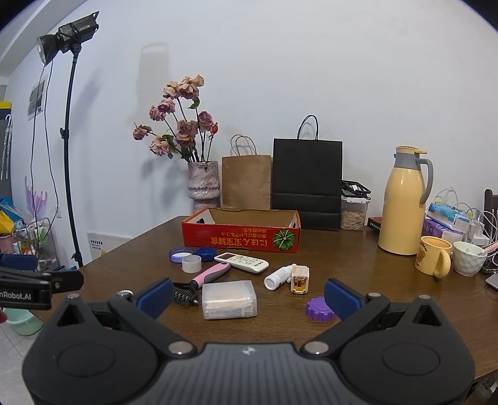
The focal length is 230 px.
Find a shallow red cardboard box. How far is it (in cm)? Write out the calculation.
Location: (253, 230)
Endpoints: (182, 227), (299, 231)
Apparent size = √((299 - 182)² + (231 - 227)²) = 117 px
True size ≈ 31.9 cm
Distance = focal length × true size / apparent size = 230 × 31.9 / 117 = 62.7 cm
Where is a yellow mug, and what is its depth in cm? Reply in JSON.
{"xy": [433, 260], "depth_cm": 42.1}
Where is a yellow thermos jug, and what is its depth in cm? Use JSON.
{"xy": [407, 193], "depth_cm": 52.2}
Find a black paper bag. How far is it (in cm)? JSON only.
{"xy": [307, 173], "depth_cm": 78.0}
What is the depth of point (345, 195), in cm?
76.9
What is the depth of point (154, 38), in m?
0.830
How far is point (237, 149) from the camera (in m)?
0.917
